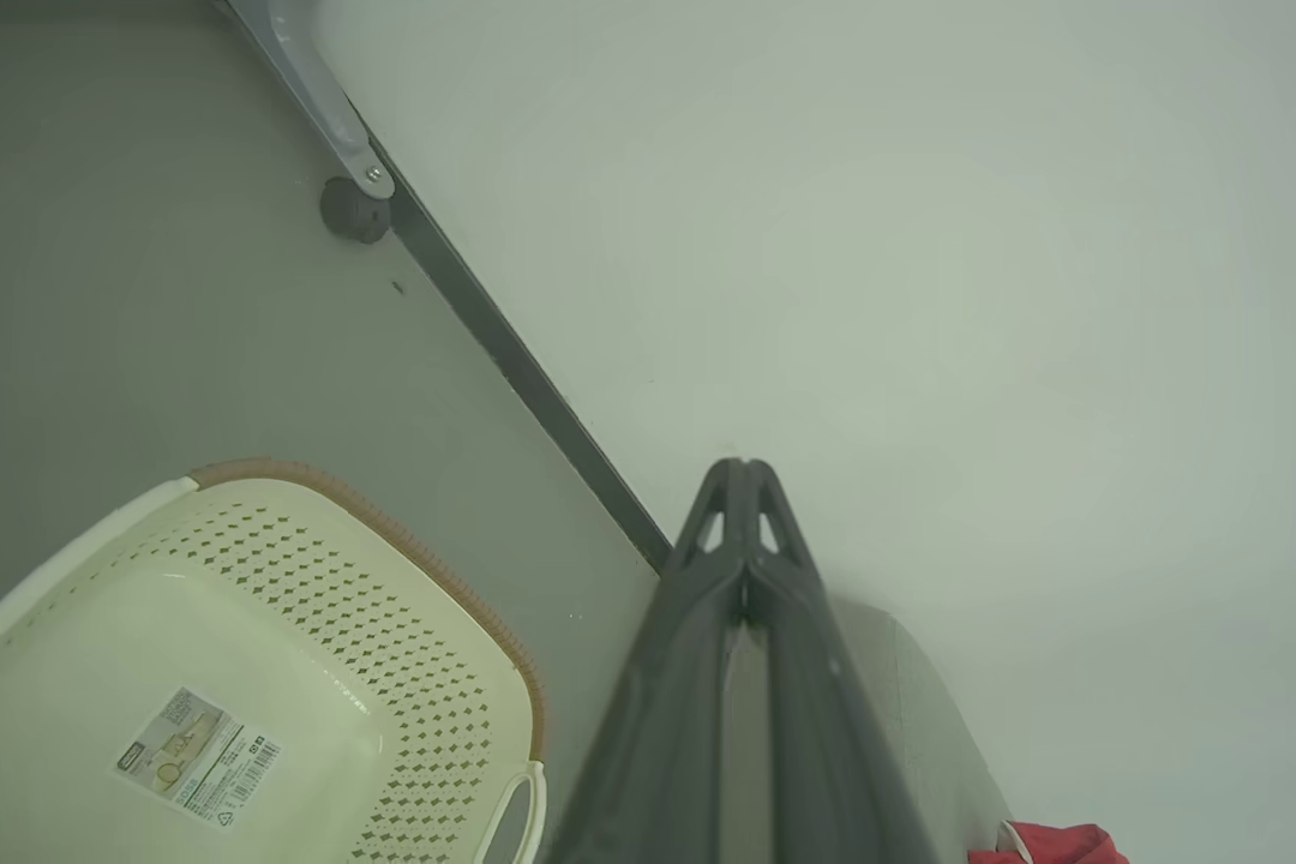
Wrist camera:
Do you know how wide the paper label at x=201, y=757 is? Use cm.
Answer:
8.0
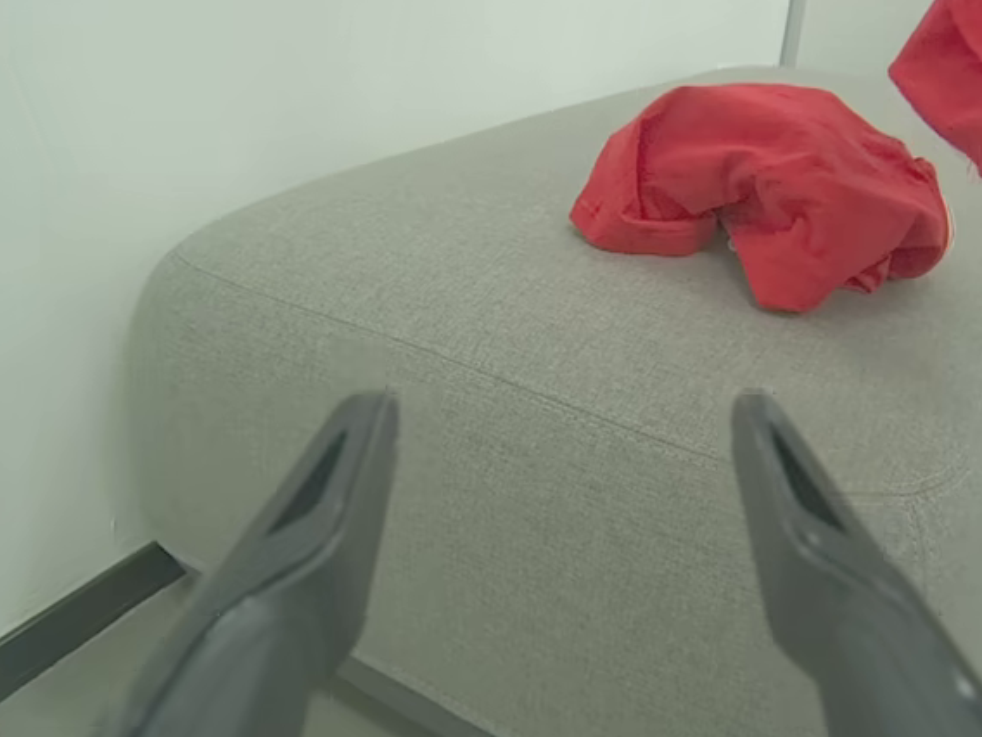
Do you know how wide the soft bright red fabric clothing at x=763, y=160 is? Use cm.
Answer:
10.9
